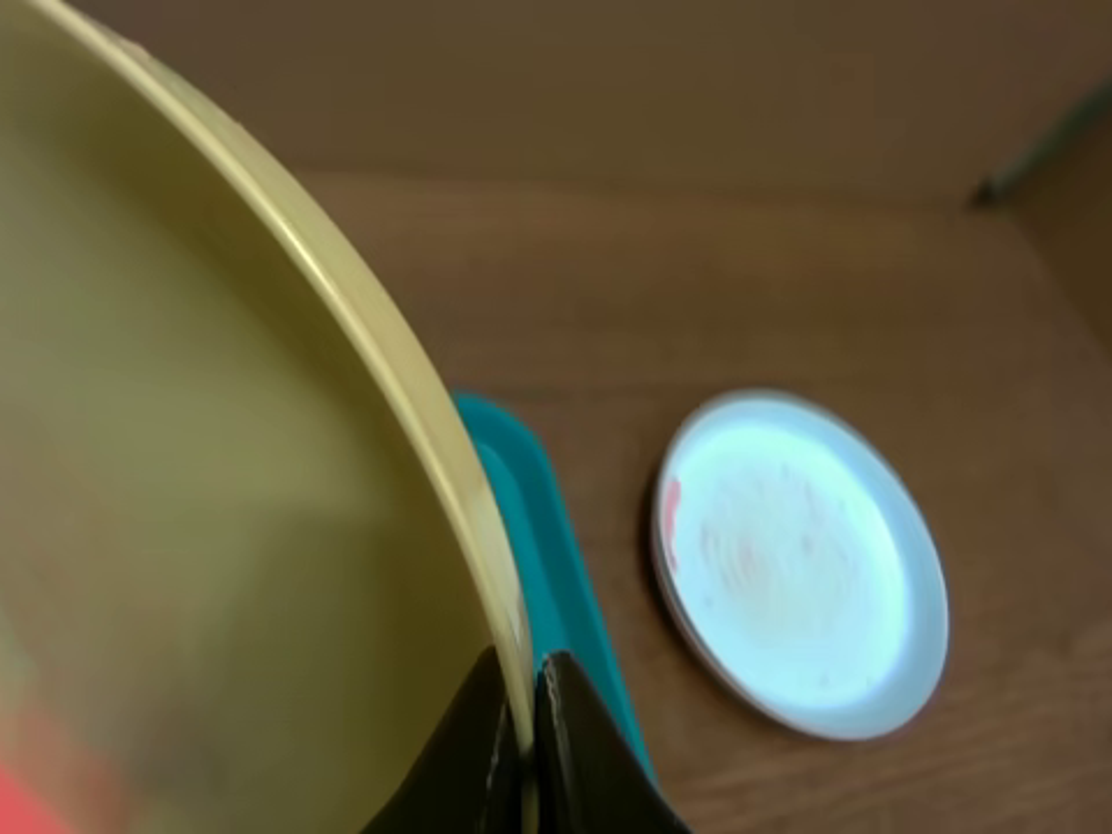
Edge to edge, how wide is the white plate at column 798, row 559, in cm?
18 cm
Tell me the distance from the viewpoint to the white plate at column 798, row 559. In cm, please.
41 cm
